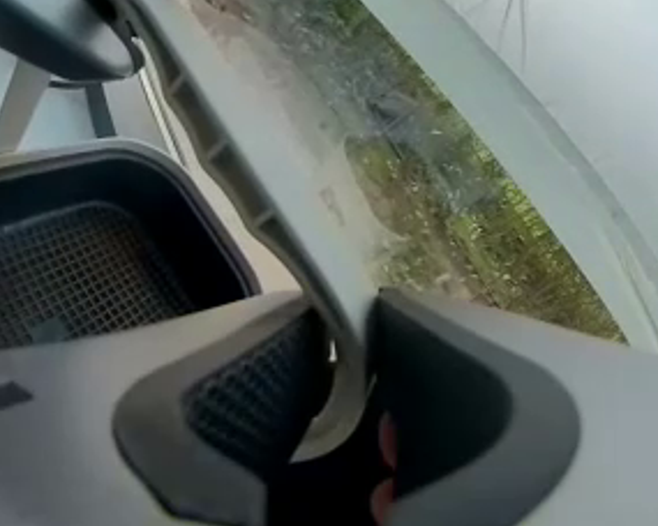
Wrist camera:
The distance from the camera to pixel (481, 88) is 20.9 centimetres.
The depth offset of pixel (608, 266) relative to pixel (264, 354) is 12.1 centimetres.
Pixel (308, 349) appears at a camera distance of 10.9 centimetres.
Out of pixel (495, 342) and pixel (511, 164), closest to the camera is pixel (495, 342).
The z-distance from the camera to pixel (652, 208) is 18.0 centimetres.
Measured in 3D, the distance from pixel (495, 342) to pixel (511, 164) is 18.7 centimetres.
The 3D distance between pixel (652, 208) and pixel (481, 88) comes to 14.6 centimetres.
